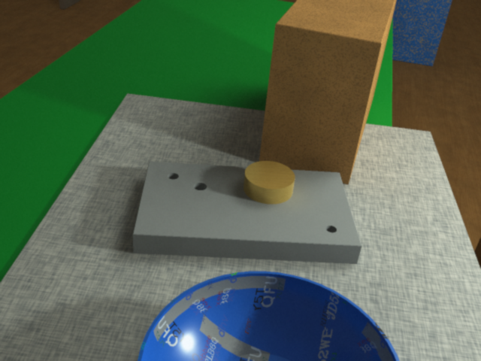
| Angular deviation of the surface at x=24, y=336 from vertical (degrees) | 90 deg |
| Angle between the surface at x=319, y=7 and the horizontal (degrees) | 0 deg |
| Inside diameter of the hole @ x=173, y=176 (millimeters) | 12 millimetres |
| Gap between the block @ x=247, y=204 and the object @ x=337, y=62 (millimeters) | 14 millimetres |
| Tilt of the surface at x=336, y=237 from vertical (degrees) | 90 deg |
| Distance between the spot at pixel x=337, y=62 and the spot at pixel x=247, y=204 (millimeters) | 172 millimetres |
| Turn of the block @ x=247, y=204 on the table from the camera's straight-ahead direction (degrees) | 86 deg |
